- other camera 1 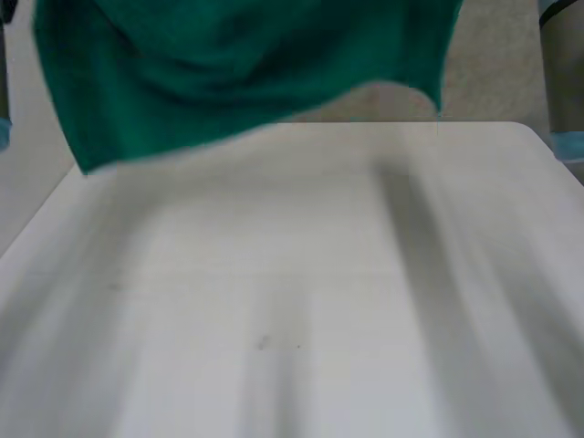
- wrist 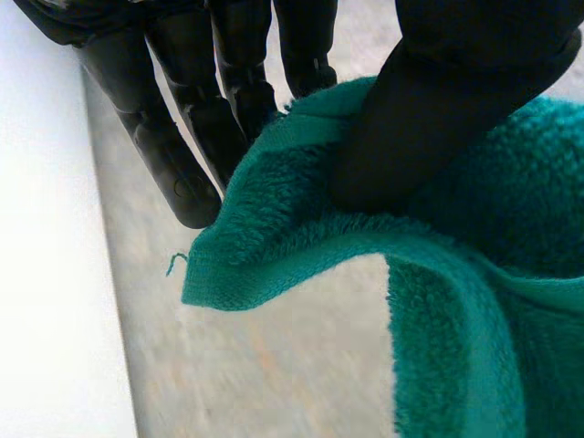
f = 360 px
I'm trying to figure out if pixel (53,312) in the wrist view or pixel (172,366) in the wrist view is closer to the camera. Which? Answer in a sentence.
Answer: The nearer to the camera, of pixel (53,312) in the wrist view and pixel (172,366) in the wrist view, is pixel (53,312) in the wrist view.
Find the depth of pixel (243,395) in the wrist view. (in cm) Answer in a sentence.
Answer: Pixel (243,395) in the wrist view appears at a camera distance of 53.9 cm.
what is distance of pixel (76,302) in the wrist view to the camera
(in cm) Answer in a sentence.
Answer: The camera is separated from pixel (76,302) in the wrist view by 51.0 cm.
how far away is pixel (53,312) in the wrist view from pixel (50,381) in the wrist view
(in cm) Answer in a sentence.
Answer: A straight line from pixel (50,381) in the wrist view to pixel (53,312) in the wrist view would be 8.6 cm long.
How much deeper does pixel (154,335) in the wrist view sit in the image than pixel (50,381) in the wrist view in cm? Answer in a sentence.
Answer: Relative to the camera, pixel (154,335) in the wrist view is deeper than pixel (50,381) in the wrist view by 14.9 cm.
